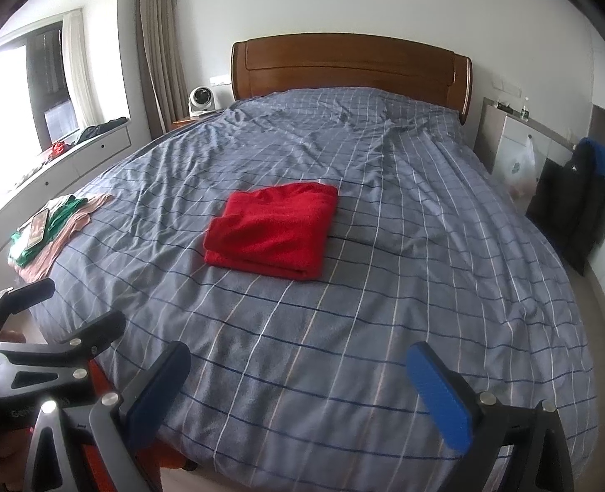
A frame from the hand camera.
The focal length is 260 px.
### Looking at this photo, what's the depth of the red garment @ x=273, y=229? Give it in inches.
14.4

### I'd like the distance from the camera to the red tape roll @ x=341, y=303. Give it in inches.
No red tape roll in view.

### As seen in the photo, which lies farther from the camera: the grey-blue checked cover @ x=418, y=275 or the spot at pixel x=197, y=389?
grey-blue checked cover @ x=418, y=275

